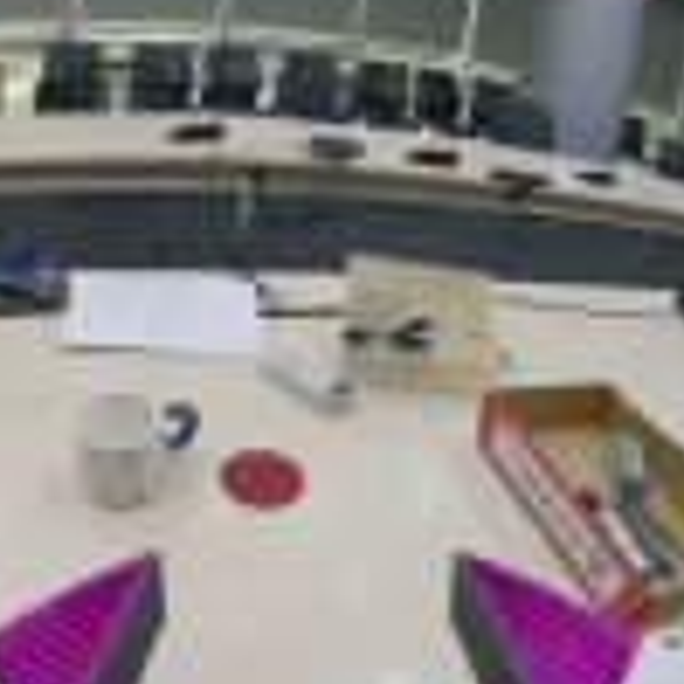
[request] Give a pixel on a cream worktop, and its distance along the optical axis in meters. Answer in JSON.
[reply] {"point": [300, 570], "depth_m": 0.5}
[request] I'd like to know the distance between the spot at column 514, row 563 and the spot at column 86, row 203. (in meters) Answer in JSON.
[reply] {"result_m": 1.9}
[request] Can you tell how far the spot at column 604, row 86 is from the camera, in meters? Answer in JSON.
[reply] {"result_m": 4.1}
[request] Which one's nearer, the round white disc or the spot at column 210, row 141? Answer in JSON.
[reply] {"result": null}
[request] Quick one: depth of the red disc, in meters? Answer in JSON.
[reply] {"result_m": 0.6}
